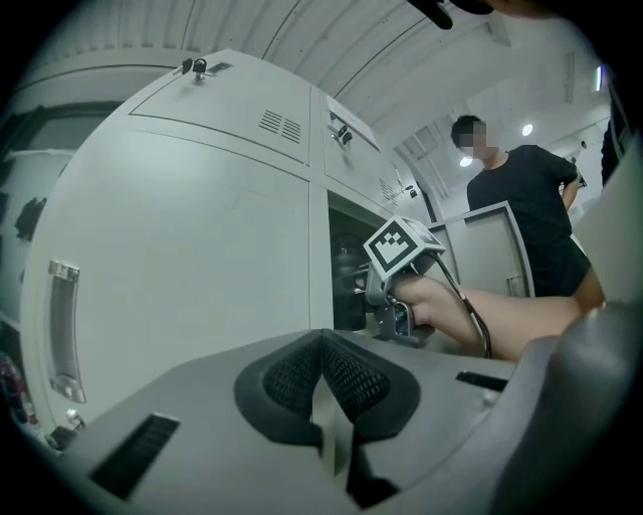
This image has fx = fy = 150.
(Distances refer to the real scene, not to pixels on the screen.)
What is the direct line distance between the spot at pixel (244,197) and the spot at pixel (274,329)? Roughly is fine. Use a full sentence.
From the spot at pixel (244,197) to the spot at pixel (274,329) it is 13 centimeters.
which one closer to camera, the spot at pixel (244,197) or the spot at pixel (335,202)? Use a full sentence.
Between the spot at pixel (244,197) and the spot at pixel (335,202), the one more in the foreground is the spot at pixel (244,197).
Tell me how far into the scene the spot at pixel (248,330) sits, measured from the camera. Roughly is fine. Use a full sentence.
The spot at pixel (248,330) appears at a camera distance of 11 centimeters.
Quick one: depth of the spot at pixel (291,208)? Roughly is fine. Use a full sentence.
Along the camera's viewing axis, the spot at pixel (291,208) is 17 centimeters out.
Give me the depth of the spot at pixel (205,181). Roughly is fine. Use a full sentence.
Along the camera's viewing axis, the spot at pixel (205,181) is 11 centimeters out.
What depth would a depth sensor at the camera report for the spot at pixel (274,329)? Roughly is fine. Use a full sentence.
The spot at pixel (274,329) is at a depth of 12 centimeters.
